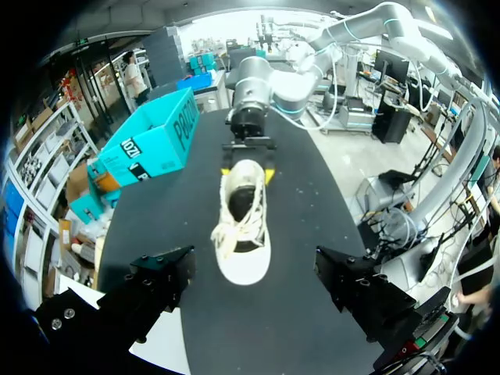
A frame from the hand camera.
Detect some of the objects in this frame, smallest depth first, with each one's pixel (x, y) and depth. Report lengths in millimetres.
- white shoe: [241, 238]; 248 mm
- cardboard box: [156, 140]; 365 mm
- blue plastic bin: [203, 80]; 1157 mm

